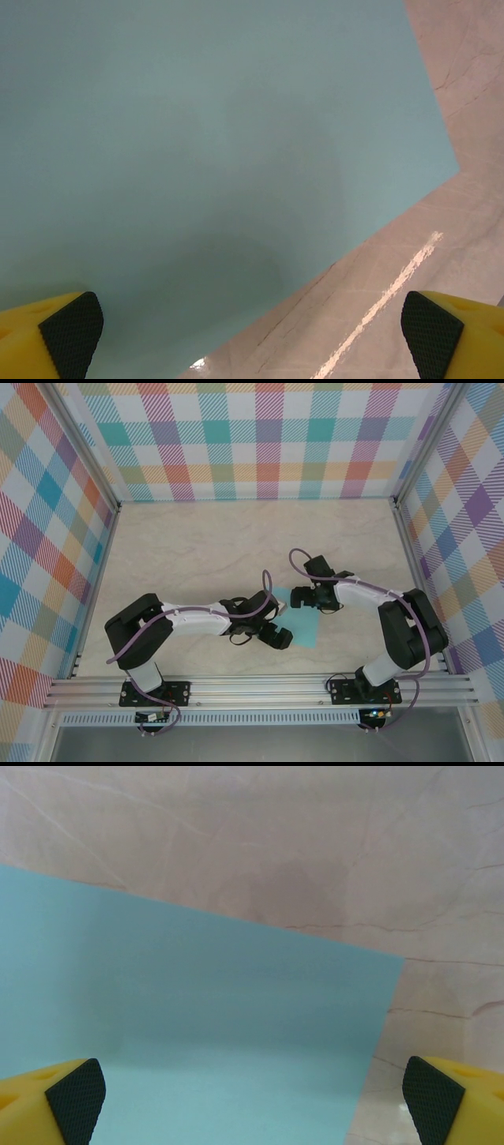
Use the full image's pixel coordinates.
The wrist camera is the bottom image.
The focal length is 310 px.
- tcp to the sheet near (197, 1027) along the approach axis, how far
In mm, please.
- 14 millimetres ahead.
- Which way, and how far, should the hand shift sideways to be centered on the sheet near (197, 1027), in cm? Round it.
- From here, 2 centimetres left.
